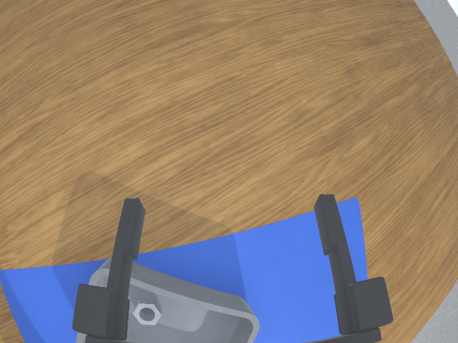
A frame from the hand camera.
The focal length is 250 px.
Prompt: I need the approach-axis distance from the fingertips to the spot at pixel (422,152).
A) 24 cm
B) 37 cm
C) 16 cm
Response: C

Prompt: Please report the distance between the lens and the tray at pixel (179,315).
A) 23 cm
B) 16 cm
C) 46 cm
D) 32 cm
Response: A

Prompt: For alignment with the nut, is a rightward move of the end effector required?
A) No
B) Yes
Response: A

